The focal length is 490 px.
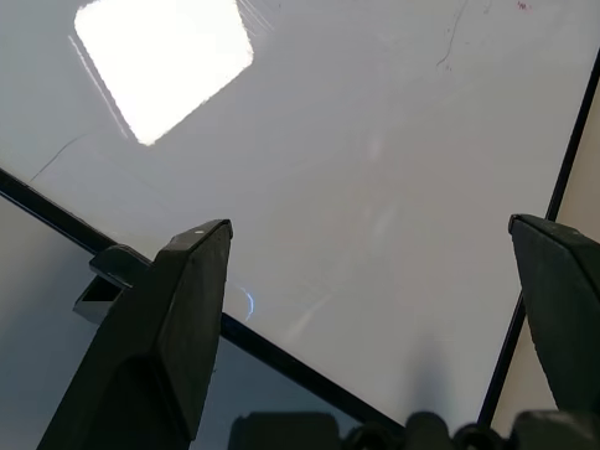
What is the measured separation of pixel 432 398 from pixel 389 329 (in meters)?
0.03

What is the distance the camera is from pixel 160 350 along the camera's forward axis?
0.239ft

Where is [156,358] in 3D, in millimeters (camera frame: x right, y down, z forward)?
(-20, 19, 72)

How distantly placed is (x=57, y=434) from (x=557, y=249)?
9.1cm

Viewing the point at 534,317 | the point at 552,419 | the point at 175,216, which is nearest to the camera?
the point at 552,419

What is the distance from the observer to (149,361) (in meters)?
0.07

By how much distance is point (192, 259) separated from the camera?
9.0 centimetres

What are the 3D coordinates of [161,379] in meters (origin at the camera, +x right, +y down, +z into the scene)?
(-0.020, 0.023, 0.075)

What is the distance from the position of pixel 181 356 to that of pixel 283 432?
0.02m

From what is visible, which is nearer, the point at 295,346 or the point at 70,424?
the point at 70,424

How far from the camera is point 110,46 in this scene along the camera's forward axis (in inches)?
6.53

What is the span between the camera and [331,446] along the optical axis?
62mm

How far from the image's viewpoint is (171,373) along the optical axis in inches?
3.00

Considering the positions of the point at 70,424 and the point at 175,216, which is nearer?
the point at 70,424

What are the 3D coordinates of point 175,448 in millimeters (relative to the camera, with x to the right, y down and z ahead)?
(-21, 38, 85)

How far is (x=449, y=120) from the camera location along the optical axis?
0.20 metres

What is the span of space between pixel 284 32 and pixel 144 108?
62mm

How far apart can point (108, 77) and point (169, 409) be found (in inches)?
4.80

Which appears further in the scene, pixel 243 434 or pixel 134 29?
pixel 134 29

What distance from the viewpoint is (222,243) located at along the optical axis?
0.357 feet

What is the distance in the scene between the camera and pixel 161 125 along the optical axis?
165 millimetres

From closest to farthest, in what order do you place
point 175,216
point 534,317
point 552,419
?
point 552,419
point 534,317
point 175,216

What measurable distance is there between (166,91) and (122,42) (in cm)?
2.2
